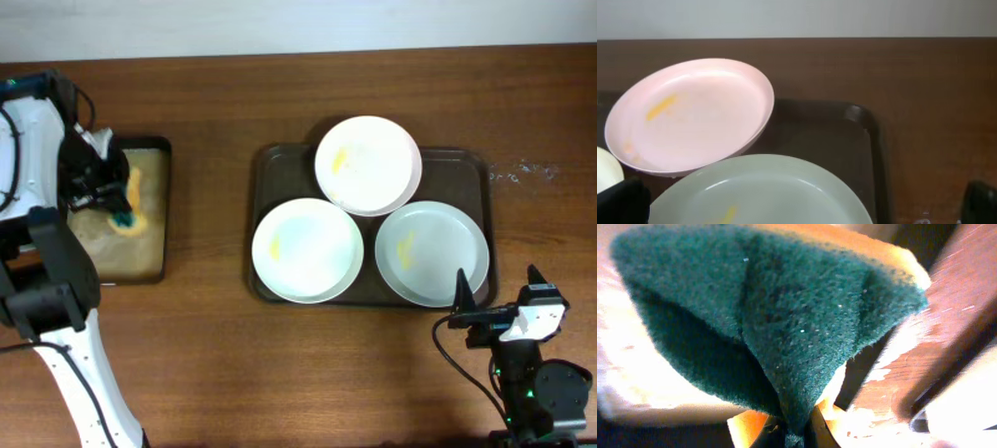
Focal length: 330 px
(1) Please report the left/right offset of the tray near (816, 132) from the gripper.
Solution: Right: 1.4 centimeters.
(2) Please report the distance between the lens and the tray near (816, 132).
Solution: 38.5 centimeters.
